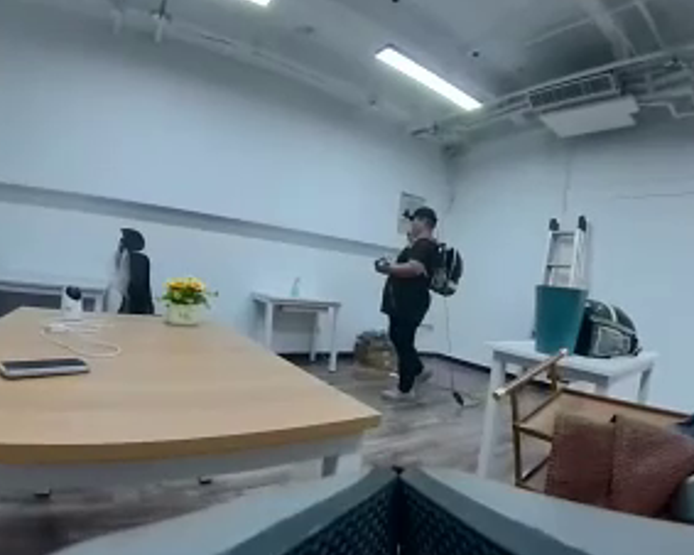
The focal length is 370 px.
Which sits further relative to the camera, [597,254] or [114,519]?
[597,254]

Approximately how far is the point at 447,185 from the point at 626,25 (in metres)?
3.108

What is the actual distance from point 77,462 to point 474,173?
512.7cm

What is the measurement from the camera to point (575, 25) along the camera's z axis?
242.0cm

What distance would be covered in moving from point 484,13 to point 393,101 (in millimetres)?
1487

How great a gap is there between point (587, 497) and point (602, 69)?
3.483 metres

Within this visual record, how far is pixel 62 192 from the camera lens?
111.18 inches

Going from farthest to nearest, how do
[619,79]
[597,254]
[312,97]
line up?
1. [312,97]
2. [597,254]
3. [619,79]

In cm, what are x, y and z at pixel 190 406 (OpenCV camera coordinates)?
(-25.0, 20.0, 55.1)

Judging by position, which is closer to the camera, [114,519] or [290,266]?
[114,519]

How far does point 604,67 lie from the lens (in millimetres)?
2353

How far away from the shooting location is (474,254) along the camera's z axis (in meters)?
4.663

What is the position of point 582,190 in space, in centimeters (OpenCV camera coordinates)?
(251.8, -97.2, 347.1)

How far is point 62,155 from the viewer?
274.5 cm

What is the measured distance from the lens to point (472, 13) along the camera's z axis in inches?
108.29

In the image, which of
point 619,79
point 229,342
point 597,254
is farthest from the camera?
point 597,254

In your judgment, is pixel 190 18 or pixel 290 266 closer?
pixel 190 18

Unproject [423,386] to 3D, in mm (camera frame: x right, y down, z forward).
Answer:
(741, 1086, 3509)

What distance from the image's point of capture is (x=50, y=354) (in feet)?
2.242

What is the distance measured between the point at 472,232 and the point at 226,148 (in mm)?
3160

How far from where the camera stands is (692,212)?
2491mm

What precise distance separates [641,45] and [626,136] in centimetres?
94.6

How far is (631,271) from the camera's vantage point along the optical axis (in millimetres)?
2957
